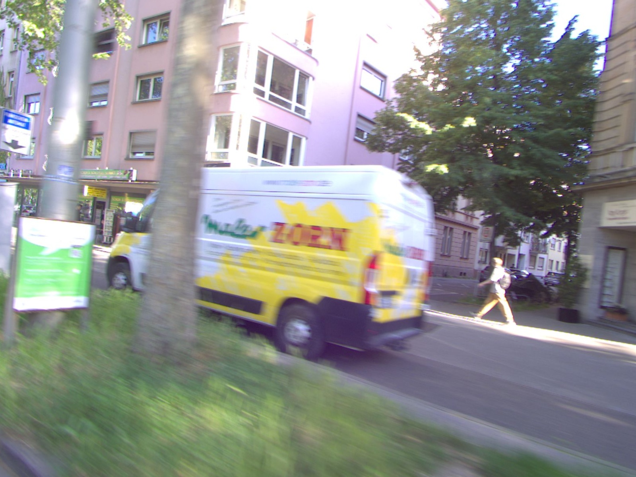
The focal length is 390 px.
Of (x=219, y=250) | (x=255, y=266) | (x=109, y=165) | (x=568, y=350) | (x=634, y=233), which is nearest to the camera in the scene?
(x=255, y=266)

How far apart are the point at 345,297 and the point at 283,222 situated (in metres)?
1.33

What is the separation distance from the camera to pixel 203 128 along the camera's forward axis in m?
3.68

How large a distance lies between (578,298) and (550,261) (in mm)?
45190

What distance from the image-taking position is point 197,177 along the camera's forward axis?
365 cm

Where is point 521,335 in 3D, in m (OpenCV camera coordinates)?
(4.93, 2.26, 9.33)

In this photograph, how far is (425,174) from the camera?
13.4 metres

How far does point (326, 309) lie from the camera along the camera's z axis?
4.62 metres

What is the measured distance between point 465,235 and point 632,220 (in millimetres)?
22664

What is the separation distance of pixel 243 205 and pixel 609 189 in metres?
11.7

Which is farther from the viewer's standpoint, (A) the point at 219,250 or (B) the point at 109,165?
(B) the point at 109,165

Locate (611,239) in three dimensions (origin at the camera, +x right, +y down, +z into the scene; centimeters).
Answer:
(906, 2, 1193)

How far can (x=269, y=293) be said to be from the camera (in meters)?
5.14

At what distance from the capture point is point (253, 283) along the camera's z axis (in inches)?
209

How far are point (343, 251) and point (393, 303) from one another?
100 centimetres

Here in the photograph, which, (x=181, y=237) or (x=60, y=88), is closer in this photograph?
(x=181, y=237)

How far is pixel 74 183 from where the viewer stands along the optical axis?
409 centimetres

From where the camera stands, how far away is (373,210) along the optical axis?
14.8 ft

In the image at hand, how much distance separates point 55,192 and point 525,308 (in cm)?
1616

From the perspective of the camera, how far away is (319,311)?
4.69 m

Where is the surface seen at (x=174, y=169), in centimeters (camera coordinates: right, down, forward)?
(-127, -59, 354)

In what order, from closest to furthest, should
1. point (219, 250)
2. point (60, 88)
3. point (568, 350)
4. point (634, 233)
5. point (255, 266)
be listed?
point (60, 88)
point (255, 266)
point (219, 250)
point (568, 350)
point (634, 233)

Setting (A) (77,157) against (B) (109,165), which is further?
(B) (109,165)
